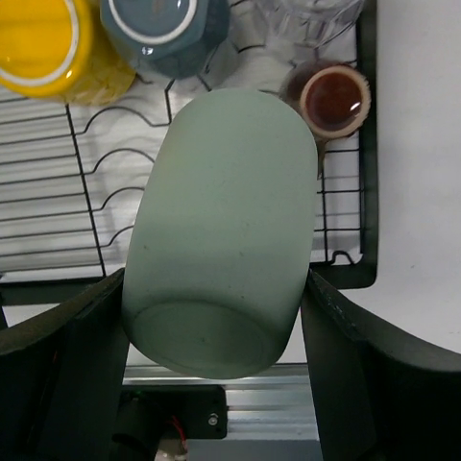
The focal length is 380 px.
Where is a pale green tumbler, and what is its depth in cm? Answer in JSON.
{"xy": [222, 216], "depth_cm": 10.9}
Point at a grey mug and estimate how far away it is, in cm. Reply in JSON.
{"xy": [159, 30], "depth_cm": 19.8}
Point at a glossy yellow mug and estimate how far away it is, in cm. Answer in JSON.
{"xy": [30, 43], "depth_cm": 22.9}
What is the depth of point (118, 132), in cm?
35.1
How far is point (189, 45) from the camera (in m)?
0.204
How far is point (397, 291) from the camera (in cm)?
38.2
